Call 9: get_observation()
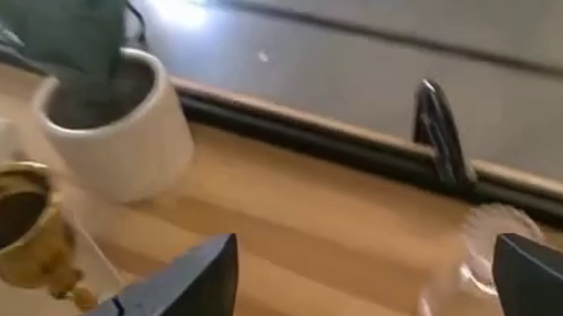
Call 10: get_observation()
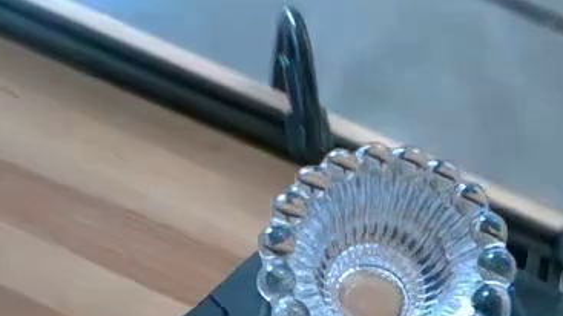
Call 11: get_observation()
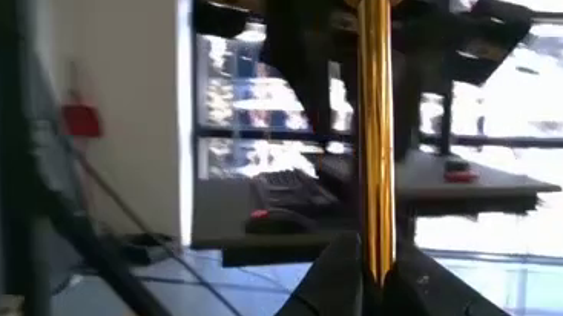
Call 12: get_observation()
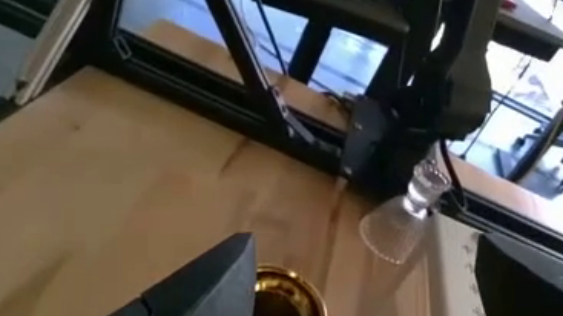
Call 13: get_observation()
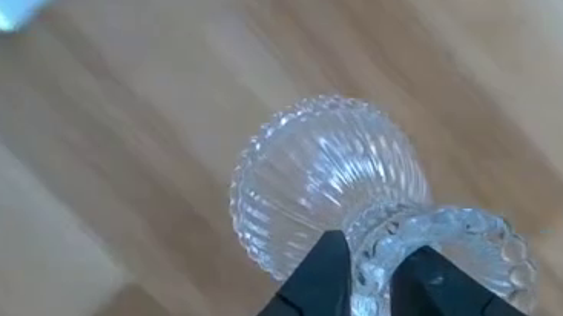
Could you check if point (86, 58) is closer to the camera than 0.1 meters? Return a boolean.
false

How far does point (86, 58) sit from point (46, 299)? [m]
0.10 meters

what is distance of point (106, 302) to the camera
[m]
0.21 meters

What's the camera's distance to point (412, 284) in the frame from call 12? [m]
0.47 meters

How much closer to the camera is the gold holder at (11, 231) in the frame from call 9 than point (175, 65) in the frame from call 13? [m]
0.06 meters

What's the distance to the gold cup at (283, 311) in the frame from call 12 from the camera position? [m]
0.16 meters

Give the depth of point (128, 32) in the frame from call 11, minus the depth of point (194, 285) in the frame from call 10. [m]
3.24 meters

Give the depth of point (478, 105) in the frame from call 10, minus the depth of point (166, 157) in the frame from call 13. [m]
1.20 meters

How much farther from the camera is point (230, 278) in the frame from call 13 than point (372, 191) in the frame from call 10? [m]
0.13 meters

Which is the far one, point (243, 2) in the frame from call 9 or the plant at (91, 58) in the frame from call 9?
point (243, 2) in the frame from call 9

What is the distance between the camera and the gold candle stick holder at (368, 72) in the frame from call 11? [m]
0.10 meters

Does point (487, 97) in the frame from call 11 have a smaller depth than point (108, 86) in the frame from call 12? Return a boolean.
false

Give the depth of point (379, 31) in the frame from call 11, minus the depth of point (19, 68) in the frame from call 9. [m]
-0.42 meters

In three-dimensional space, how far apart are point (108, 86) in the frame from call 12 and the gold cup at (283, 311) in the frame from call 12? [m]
0.45 meters

